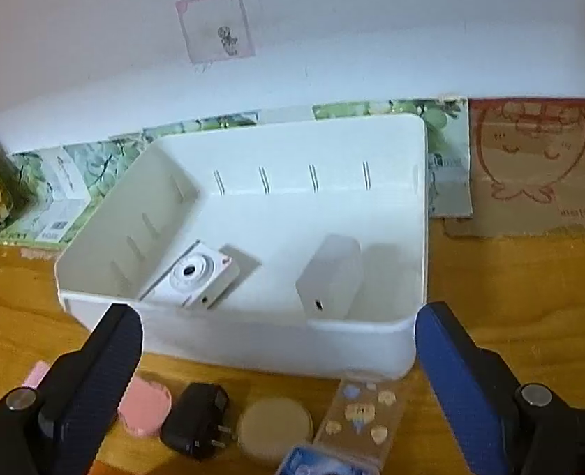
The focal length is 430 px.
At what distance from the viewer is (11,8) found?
40.1 centimetres

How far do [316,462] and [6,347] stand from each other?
377mm

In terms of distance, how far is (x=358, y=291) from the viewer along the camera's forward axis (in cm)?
36.8

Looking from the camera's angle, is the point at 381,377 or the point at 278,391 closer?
the point at 381,377

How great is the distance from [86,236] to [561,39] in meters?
0.484

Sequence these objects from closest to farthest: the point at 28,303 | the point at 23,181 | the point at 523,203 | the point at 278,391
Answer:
the point at 278,391
the point at 523,203
the point at 28,303
the point at 23,181

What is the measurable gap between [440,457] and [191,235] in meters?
0.344

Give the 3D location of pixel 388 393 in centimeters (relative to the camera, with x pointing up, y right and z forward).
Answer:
(-10.2, 6.2, 26.3)

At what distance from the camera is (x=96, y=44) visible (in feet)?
1.377

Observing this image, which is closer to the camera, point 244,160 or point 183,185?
point 244,160

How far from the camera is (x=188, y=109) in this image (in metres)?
0.456

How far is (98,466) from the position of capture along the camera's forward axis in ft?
0.760

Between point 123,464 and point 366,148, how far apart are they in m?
0.369

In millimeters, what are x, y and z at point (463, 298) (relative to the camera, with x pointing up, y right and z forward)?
(-53, 141, 335)

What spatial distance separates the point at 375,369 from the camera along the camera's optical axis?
28.2 cm

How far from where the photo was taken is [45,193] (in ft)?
2.057

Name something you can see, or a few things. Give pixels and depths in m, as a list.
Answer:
- white box (330, 277): 0.320 m
- white bin (246, 343): 0.292 m
- sticker card (361, 413): 0.258 m
- pink case (145, 404): 0.308 m
- black charger (197, 420): 0.280 m
- round beige tin (274, 428): 0.276 m

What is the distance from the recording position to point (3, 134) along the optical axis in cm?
55.9
